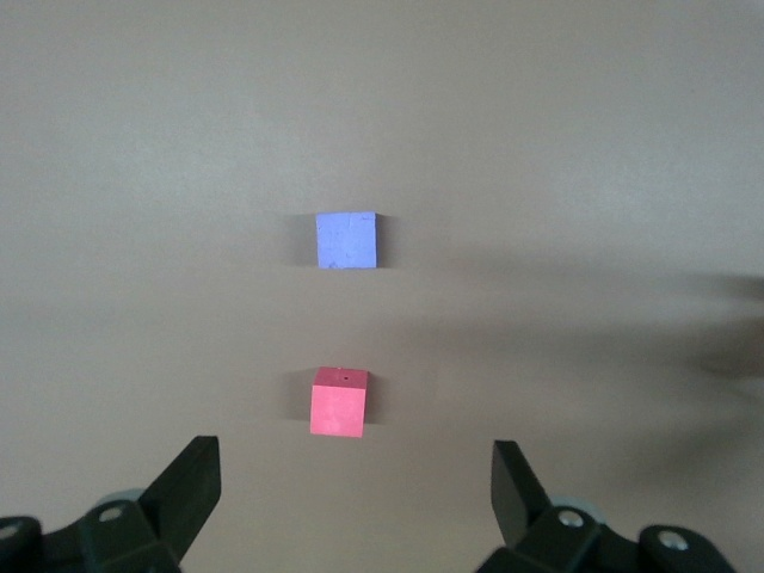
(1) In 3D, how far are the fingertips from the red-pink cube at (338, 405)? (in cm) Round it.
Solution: 37 cm
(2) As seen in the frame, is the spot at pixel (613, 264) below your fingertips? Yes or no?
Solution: No
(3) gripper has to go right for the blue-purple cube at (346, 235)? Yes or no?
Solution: No
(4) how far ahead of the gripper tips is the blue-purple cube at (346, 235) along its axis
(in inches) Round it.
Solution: 13 in
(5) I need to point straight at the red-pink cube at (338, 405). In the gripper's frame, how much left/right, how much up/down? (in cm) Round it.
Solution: Left 4 cm, down 10 cm
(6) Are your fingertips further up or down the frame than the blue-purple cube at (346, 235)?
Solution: Down
